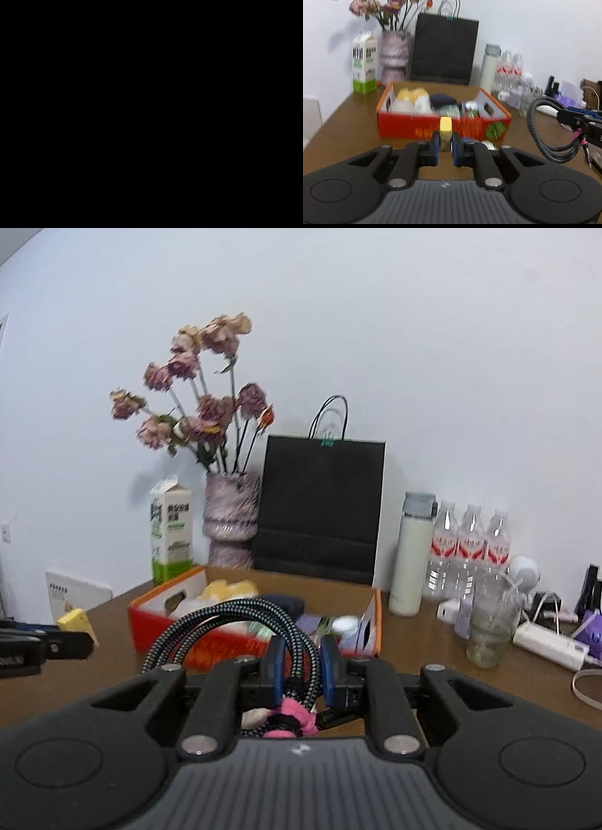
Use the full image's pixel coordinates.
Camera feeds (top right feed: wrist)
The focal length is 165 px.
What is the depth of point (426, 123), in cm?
35.7
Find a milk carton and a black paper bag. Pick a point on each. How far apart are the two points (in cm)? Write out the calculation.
Milk carton: at (364, 62), depth ≈ 52.6 cm
Black paper bag: at (445, 49), depth ≈ 65.0 cm
Difference in the image plane ≈ 29.6 cm
Depth difference = 65.0 - 52.6 = 12.4 cm
Straight-line distance = sqrt(difference in the image plane^2 + depth difference^2) = sqrt(29.6^2 + 12.4^2) = 32.1 cm
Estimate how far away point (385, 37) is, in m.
0.59
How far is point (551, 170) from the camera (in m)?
0.06
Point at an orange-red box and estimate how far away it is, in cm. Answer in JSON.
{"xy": [426, 125], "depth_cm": 36.0}
